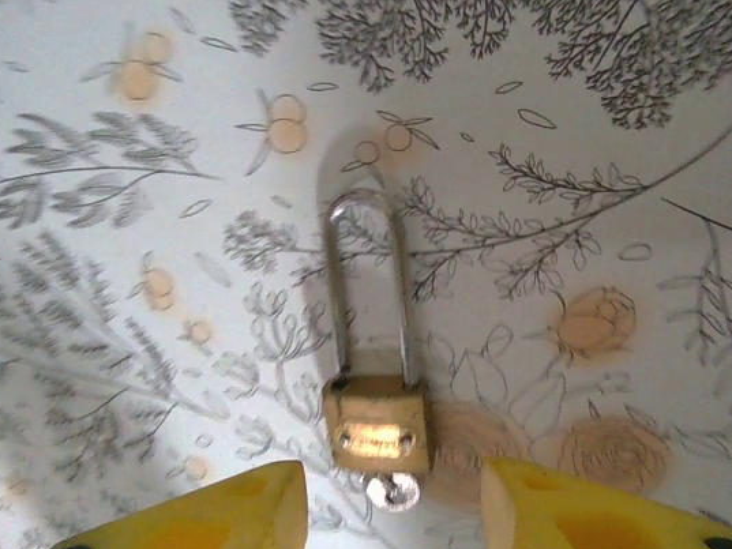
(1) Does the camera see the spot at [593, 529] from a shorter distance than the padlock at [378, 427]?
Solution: Yes
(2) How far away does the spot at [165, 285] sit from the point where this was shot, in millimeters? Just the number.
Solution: 170
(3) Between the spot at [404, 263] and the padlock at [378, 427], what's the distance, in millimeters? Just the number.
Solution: 46
